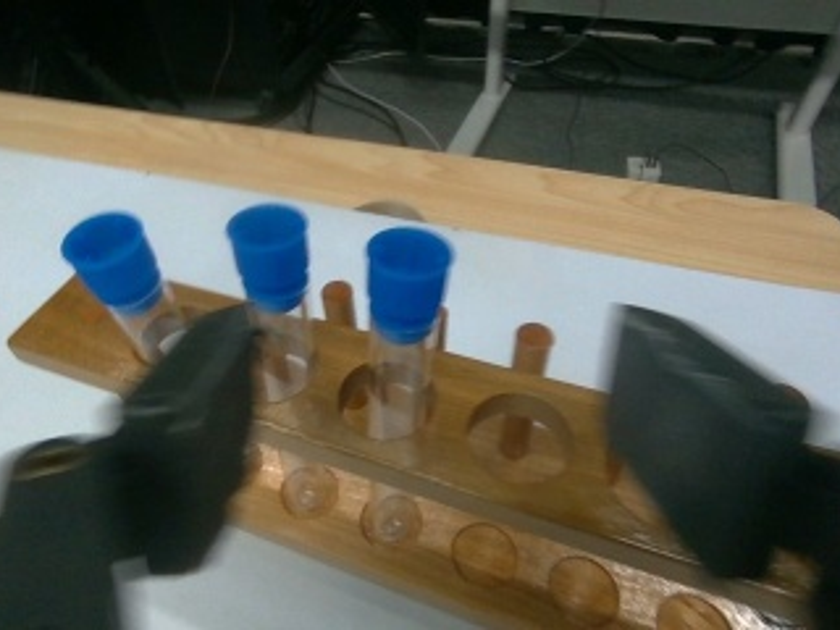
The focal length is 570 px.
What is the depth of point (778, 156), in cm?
133.0
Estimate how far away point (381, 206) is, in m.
0.355
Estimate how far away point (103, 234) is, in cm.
11.9
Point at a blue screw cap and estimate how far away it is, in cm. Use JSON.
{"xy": [106, 250], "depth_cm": 11.9}
